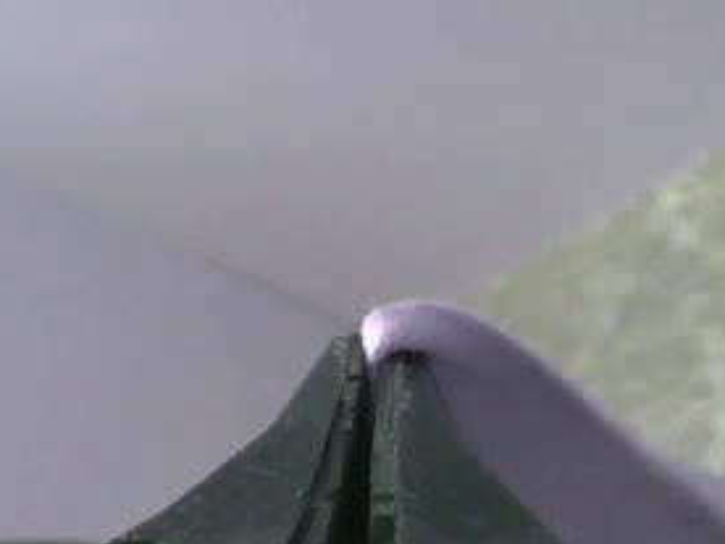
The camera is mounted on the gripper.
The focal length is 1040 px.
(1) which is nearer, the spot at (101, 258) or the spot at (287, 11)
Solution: Comparing the spot at (101, 258) with the spot at (287, 11), the nearer to the camera is the spot at (287, 11).
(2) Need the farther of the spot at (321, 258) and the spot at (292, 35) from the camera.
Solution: Given the spot at (321, 258) and the spot at (292, 35), the farther one from the lens is the spot at (321, 258).
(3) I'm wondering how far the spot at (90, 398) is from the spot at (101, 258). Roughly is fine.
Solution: The distance separating the spot at (101, 258) and the spot at (90, 398) is roughly 6 inches.
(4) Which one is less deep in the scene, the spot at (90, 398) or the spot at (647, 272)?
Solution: In this photo, of the spot at (90, 398) and the spot at (647, 272), the one closer to the camera is the spot at (647, 272).
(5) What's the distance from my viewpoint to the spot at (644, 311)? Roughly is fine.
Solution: The depth of the spot at (644, 311) is 34 inches.
